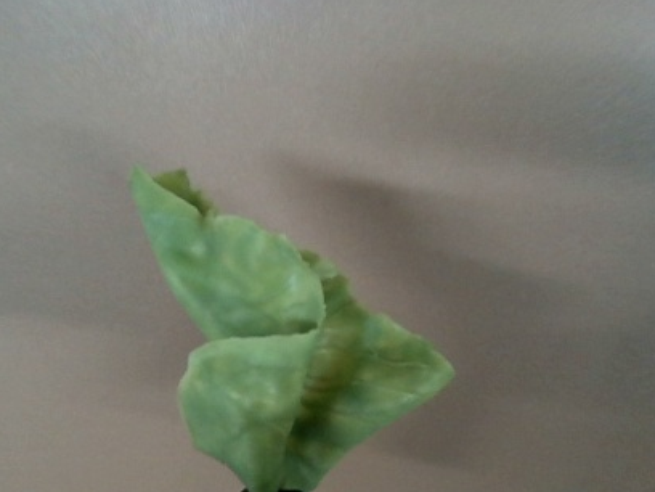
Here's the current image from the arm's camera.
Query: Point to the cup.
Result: I can't tell, because I don't see any cup.
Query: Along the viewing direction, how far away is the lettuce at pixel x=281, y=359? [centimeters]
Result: 13.7 cm
